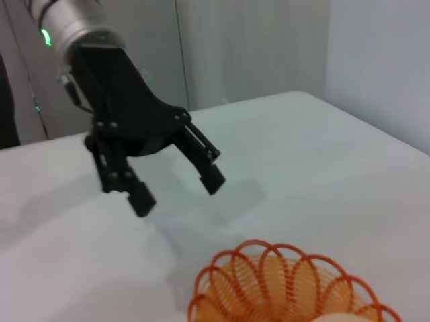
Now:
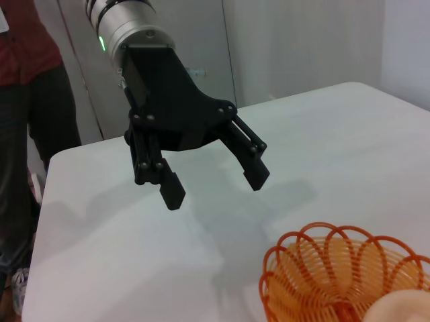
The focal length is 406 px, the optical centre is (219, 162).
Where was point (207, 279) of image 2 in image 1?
[139, 298]
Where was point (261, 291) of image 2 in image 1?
[190, 316]
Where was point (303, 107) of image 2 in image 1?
[249, 114]
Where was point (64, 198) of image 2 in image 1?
out of view
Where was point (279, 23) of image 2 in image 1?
[231, 26]
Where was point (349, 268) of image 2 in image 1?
[283, 287]
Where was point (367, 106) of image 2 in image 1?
[311, 116]
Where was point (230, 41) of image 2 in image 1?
[182, 41]
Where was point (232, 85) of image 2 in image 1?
[185, 85]
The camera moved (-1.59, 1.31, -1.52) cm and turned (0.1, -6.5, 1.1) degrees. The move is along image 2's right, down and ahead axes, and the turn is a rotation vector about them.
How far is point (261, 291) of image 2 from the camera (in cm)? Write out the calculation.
Same point in image 1: (190, 316)
Lens distortion: small
Corrected for the turn = (190, 316) rotated by (-0.1, 6.5, -1.1) degrees = (239, 317)
Parallax in y = 317 - 291 = 26 px
Pixels from centre = 317 - 162 = 155 px
Depth = (focal length · move down - pixels from centre · move ahead) / parallax = (406 · 1.31 - 155 · (-1.52)) / 26 = (531.86 - (-235.6)) / 26 = 767.46 / 26 = 29.5 cm
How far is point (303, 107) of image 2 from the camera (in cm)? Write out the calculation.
Same point in image 1: (249, 114)
Lens distortion: small
Corrected for the turn = (249, 114) rotated by (-0.1, 6.5, -1.1) degrees = (295, 113)
Parallax in x = 295 - 303 = -8 px, too small to triangulate
Depth ≈ 76.5 cm
